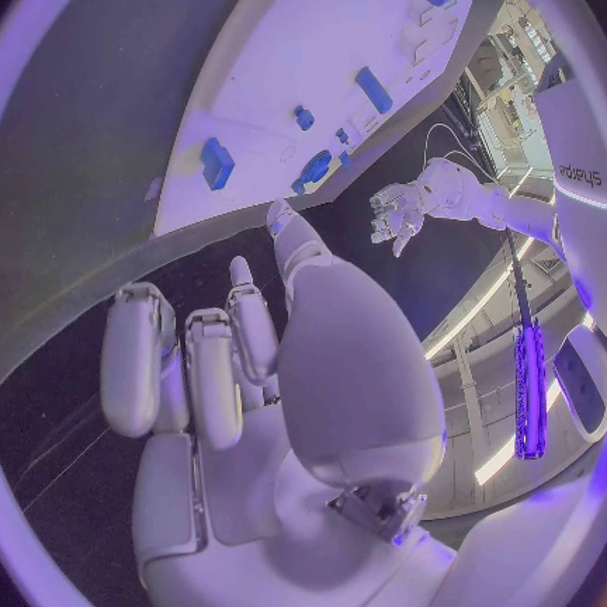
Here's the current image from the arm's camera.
I need to know which of point x=266, y=165 and point x=235, y=111 is farther from the camera. -> Point x=266, y=165.
Does point x=270, y=257 or point x=225, y=121 sit farther from the camera? -> Point x=270, y=257.
Compute the norm of the vector from point x=235, y=111 to point x=184, y=99. Give it in mm. -> Approximately 31 mm.
